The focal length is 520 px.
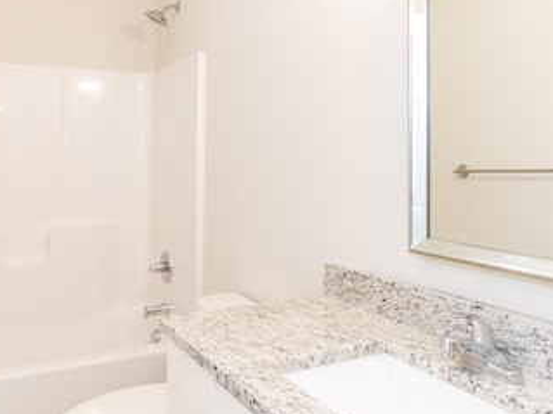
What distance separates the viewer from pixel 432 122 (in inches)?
48.2

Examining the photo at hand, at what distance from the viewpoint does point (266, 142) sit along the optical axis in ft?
6.04

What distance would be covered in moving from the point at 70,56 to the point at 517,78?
2.41 m

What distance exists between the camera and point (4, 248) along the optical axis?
2.65 m

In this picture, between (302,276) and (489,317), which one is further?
(302,276)

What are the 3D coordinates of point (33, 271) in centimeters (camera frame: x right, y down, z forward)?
(-132, 34, 273)

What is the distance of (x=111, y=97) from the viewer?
9.45ft

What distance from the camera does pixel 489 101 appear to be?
1121 mm

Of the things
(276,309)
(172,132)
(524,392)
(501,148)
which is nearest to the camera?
(524,392)

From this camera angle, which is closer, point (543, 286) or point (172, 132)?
point (543, 286)

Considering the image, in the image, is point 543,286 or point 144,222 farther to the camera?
point 144,222

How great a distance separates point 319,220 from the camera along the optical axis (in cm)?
159

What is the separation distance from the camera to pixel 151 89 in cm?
298

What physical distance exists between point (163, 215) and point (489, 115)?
2.01 meters

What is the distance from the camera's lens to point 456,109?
1.18 meters

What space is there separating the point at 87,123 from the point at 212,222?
111 cm

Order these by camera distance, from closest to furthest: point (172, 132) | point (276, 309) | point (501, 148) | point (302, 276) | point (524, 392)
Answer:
point (524, 392), point (501, 148), point (276, 309), point (302, 276), point (172, 132)

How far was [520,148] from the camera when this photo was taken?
42.3 inches

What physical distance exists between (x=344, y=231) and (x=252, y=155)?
582 millimetres

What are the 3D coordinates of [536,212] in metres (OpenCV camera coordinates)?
(0.49, 0.01, 1.04)

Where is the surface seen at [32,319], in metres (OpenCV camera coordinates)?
(-1.32, 0.60, 2.73)

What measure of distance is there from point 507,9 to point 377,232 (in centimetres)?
60

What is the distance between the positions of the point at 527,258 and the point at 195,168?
5.21 ft
